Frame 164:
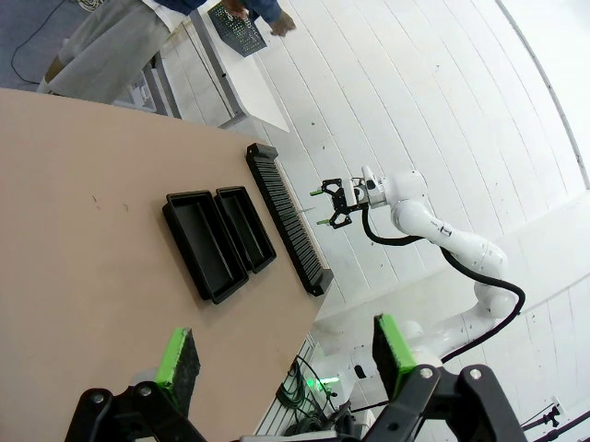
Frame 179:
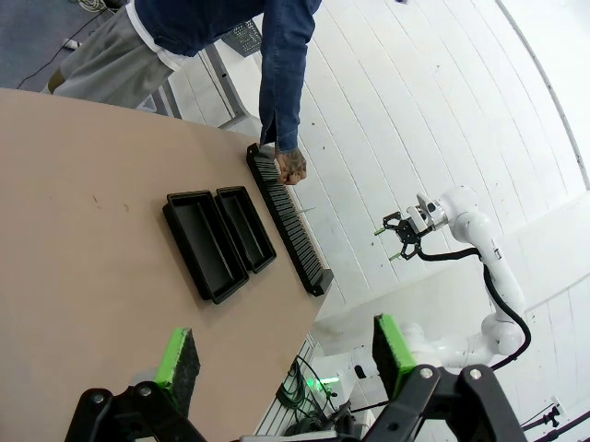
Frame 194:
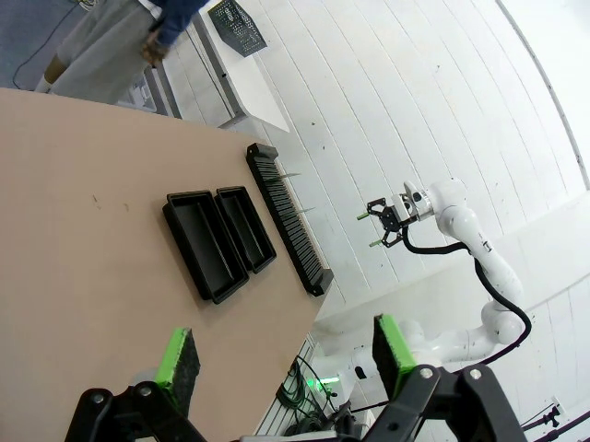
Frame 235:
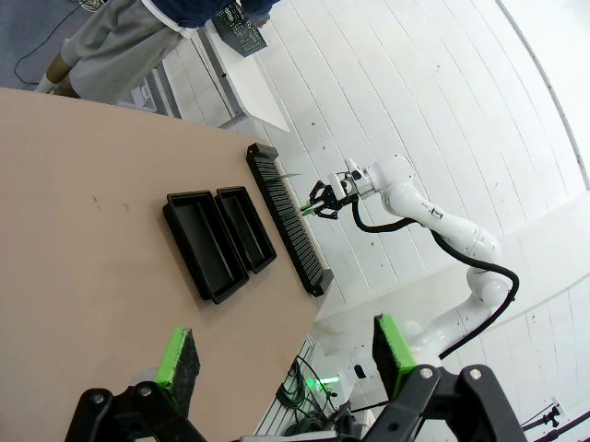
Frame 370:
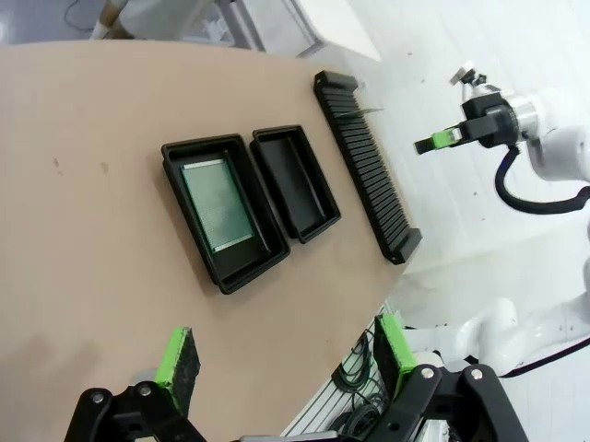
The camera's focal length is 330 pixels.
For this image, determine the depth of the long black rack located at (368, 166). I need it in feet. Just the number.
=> 2.6
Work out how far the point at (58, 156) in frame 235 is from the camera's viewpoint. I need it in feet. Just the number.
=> 1.1
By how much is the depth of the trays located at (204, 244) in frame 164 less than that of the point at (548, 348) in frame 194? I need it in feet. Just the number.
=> 3.9
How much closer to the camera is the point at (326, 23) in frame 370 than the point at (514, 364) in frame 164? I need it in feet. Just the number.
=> 2.9
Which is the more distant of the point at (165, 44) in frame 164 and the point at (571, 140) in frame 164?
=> point at (165, 44) in frame 164
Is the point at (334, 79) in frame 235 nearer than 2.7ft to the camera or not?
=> no
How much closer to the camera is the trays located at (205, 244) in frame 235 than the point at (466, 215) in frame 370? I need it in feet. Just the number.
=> 3.7
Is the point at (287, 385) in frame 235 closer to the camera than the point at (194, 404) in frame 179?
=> no
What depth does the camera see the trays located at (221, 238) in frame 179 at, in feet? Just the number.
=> 2.0
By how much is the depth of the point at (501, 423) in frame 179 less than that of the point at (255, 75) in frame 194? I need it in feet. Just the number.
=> 4.8
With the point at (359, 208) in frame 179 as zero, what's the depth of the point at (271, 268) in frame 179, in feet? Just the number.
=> -4.1
